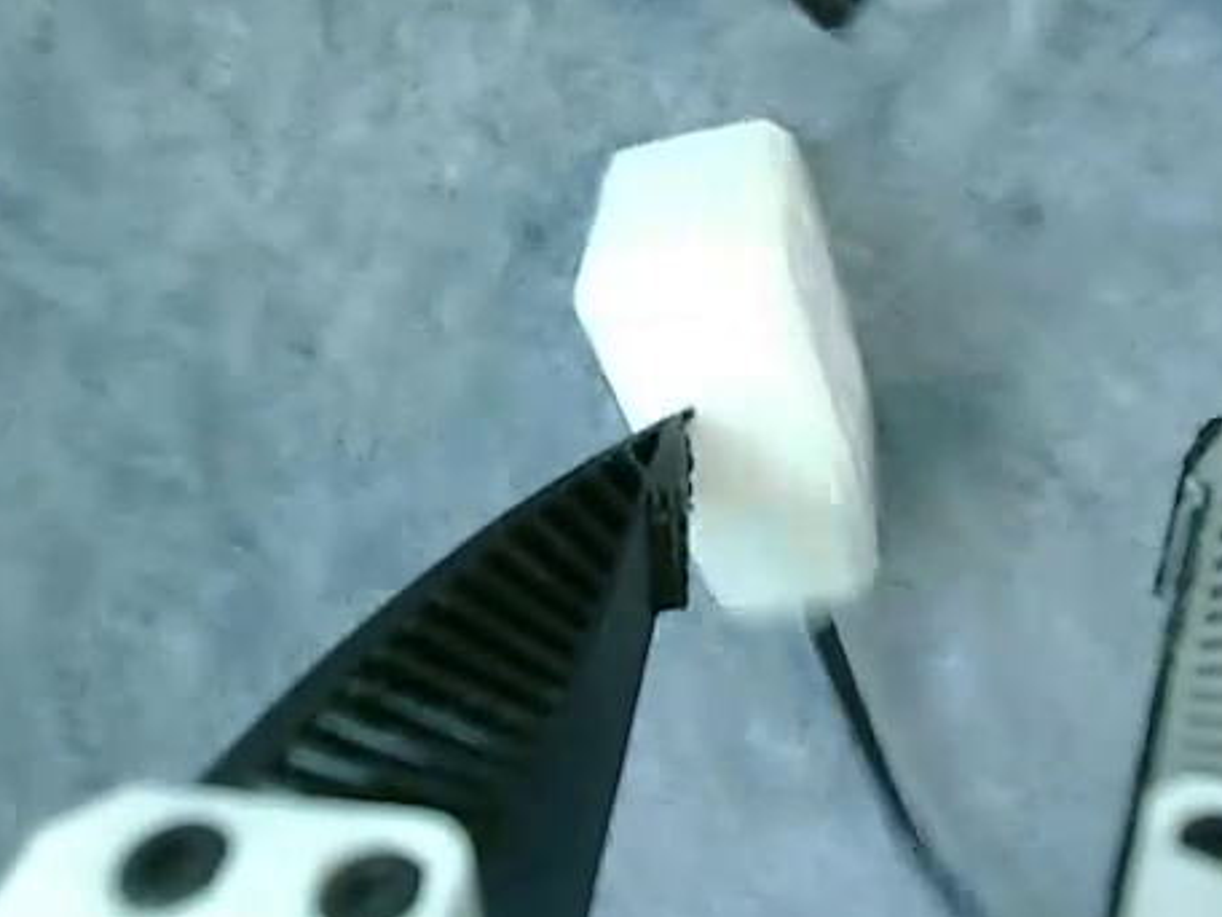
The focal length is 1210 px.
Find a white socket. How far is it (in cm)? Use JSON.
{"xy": [722, 357], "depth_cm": 13.7}
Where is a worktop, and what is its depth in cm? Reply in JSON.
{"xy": [213, 317], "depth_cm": 17.4}
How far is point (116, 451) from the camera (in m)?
0.184
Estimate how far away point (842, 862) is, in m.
0.197
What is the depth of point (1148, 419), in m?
0.163
